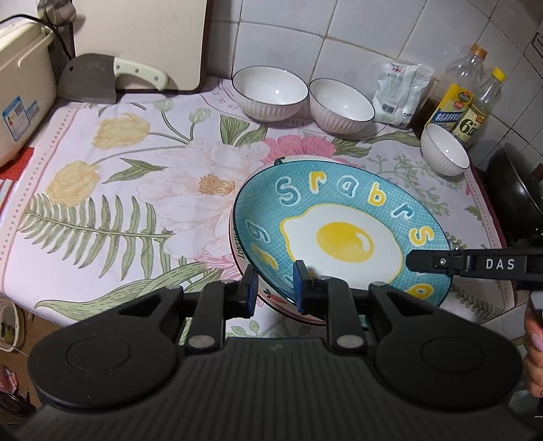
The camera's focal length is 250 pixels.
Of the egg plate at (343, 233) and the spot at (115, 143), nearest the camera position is the egg plate at (343, 233).
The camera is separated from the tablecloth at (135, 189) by 284 millimetres.
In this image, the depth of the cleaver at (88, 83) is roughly 324 millimetres.
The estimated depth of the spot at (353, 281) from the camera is 192 millimetres.
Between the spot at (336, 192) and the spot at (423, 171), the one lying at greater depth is the spot at (423, 171).
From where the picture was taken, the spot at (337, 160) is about 374 millimetres away.
